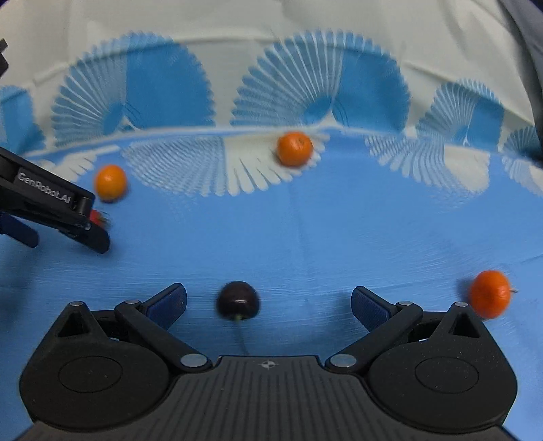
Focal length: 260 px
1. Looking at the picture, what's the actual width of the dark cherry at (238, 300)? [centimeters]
2.6 cm
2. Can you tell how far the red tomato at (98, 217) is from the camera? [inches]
7.4 in
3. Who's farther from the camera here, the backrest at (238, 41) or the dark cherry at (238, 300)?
the backrest
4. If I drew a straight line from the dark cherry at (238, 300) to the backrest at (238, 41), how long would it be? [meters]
0.311 m
